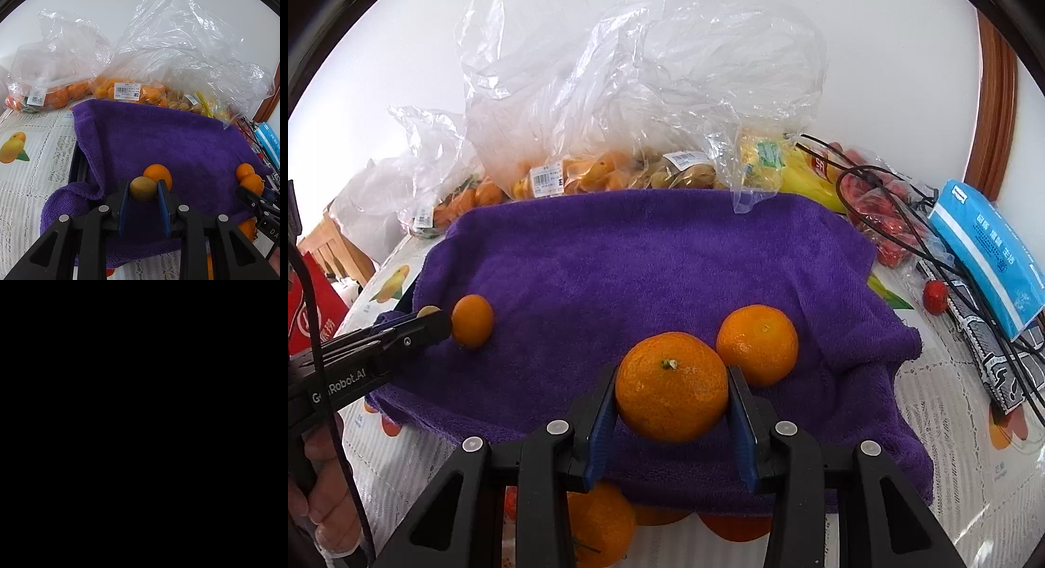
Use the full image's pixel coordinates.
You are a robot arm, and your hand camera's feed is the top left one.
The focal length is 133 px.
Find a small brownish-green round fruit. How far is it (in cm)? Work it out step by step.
Location: (142, 189)
Edges: (142, 201), (143, 176)
Size in the image = sqrt((143 - 142)^2 + (201 - 176)^2) = 25 px
True size: about 2.2 cm
Depth = focal length * true size / size in the image = 133 * 2.2 / 25 = 11.7 cm
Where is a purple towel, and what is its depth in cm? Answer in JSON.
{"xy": [156, 138], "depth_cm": 21.7}
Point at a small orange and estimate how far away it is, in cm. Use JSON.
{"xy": [159, 173], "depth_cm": 13.2}
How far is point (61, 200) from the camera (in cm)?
8.5
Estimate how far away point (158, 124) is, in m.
0.23
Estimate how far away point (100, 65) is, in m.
0.14
